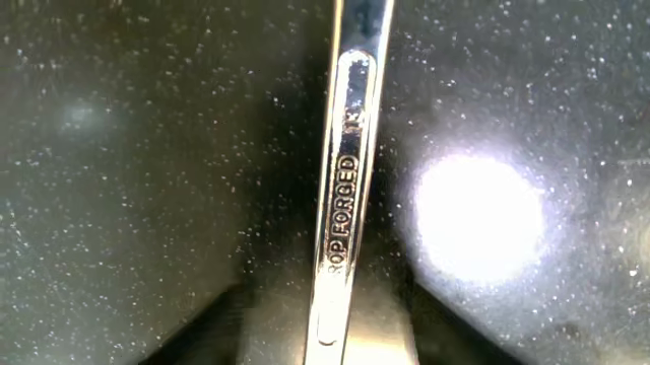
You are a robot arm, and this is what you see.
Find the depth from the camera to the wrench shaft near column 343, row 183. That's 9.0 centimeters.
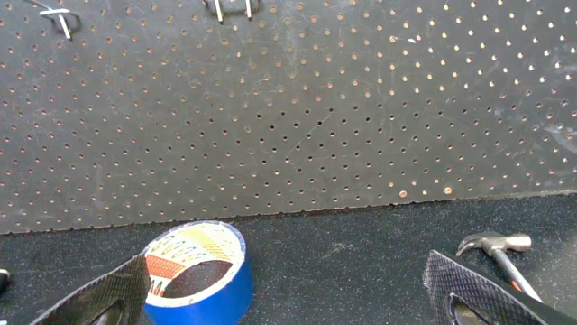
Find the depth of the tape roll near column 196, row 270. That's 29.1 centimeters.
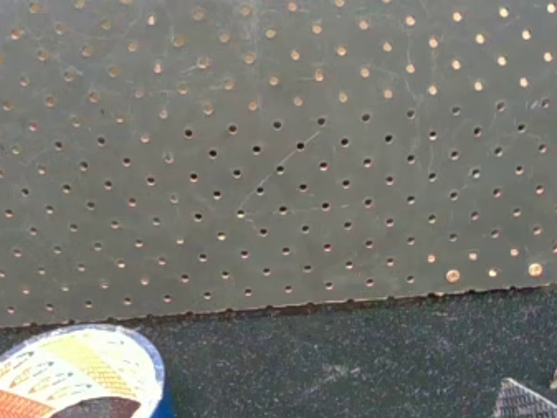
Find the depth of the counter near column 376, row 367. That's 30.3 centimeters.
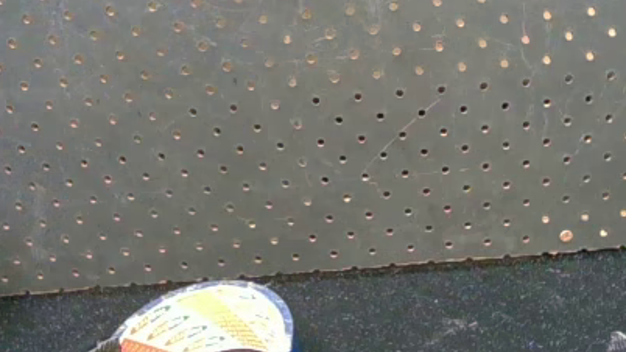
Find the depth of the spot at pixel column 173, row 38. That's 31.4 centimeters.
